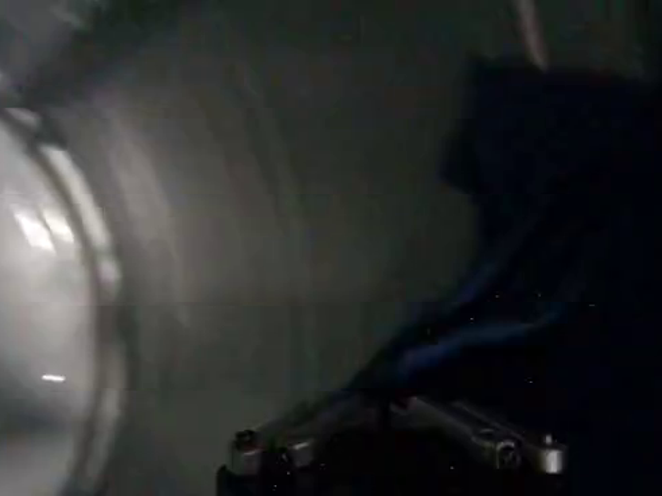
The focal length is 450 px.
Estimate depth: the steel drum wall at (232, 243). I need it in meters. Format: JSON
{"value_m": 0.183}
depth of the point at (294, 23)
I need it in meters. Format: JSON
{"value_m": 0.174}
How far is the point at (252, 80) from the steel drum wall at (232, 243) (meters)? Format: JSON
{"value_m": 0.065}
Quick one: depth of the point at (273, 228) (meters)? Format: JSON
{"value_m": 0.182}
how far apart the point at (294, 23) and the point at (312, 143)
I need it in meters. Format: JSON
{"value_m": 0.046}
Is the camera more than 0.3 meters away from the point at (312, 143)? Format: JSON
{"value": false}
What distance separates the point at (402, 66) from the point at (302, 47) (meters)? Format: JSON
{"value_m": 0.040}
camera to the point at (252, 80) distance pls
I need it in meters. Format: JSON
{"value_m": 0.176}
